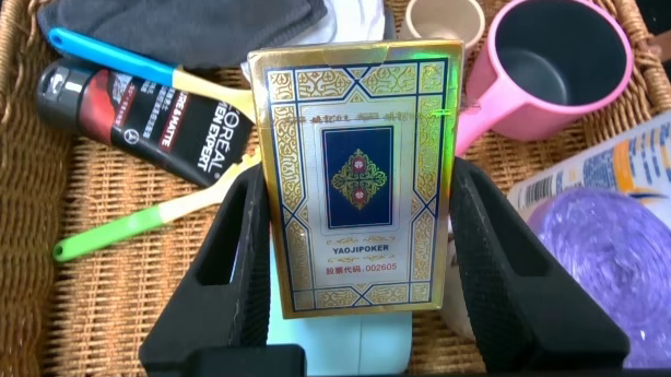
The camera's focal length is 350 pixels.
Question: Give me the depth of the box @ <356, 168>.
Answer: Roughly 11 centimeters from the viewpoint.

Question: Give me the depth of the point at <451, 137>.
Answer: Looks like 10 centimeters.

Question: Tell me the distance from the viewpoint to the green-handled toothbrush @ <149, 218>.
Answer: Estimated at 23 centimeters.

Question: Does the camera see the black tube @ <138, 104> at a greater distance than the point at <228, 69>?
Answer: No.

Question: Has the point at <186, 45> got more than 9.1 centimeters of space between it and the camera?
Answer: Yes.

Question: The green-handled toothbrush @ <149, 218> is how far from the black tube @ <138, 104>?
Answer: That's roughly 8 centimeters.

